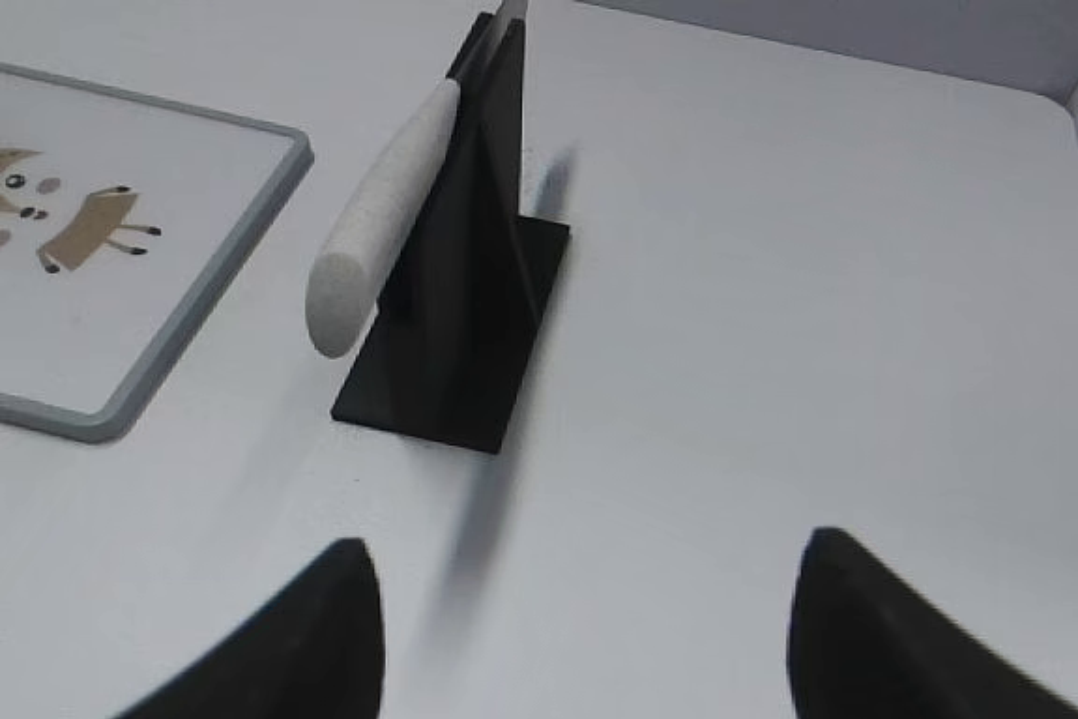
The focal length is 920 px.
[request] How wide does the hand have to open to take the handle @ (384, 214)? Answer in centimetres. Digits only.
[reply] 2.1
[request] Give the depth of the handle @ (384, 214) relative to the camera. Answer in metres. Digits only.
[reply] 0.290
